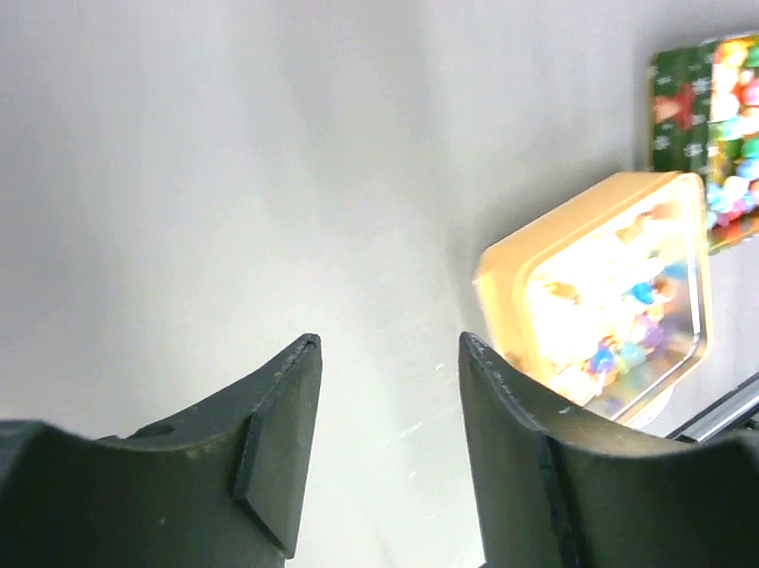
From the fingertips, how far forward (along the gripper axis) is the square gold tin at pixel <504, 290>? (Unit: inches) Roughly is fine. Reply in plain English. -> That'd be 5 inches.
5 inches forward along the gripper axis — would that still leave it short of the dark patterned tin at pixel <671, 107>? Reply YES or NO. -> YES.
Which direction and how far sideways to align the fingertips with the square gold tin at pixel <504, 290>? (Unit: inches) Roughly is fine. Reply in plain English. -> I'd say 3 inches right.
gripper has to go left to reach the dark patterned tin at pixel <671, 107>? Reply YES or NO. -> NO.
